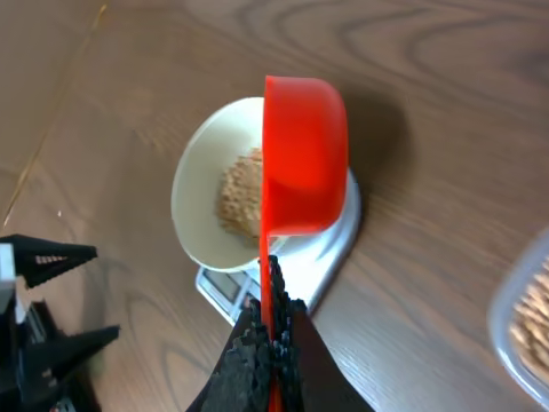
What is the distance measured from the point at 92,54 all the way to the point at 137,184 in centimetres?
44.6

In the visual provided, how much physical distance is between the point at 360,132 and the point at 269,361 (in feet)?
1.161

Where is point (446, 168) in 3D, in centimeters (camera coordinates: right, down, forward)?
(15.5, -3.4, 33.9)

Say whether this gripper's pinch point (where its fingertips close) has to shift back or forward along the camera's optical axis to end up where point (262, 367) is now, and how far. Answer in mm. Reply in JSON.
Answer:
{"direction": "back", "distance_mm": 25}

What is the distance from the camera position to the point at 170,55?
2.133ft

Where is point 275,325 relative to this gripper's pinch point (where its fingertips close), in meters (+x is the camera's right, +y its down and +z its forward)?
(0.003, -0.007, -0.009)

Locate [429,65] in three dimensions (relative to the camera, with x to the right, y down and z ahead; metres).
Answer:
(0.153, -0.139, 0.369)

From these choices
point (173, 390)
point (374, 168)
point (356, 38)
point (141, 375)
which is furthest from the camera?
point (141, 375)

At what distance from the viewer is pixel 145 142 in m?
0.632

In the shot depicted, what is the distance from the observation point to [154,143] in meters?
0.614

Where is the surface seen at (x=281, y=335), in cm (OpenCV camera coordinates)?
(0.2, 2.9, 8.2)

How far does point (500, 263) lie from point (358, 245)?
12.0 centimetres

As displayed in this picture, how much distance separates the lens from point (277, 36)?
0.505 meters

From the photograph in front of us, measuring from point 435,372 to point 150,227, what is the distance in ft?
1.407

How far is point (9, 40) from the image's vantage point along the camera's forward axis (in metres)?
0.785

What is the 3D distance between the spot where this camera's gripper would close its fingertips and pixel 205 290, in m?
0.374

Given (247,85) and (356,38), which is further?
(247,85)

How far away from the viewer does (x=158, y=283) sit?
528 millimetres

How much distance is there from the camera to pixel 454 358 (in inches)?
11.87

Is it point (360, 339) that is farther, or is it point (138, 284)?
point (138, 284)

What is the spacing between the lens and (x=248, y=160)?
0.413m

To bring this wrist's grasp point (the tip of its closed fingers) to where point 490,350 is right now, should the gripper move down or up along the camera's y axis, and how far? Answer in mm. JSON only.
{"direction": "down", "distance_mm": 77}

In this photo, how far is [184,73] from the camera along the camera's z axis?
0.613 metres

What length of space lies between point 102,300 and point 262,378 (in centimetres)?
61.5

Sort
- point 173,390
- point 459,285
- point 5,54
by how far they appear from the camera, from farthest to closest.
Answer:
point 5,54, point 173,390, point 459,285

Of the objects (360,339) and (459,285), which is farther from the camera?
(360,339)

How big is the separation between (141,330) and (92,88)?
1.854ft
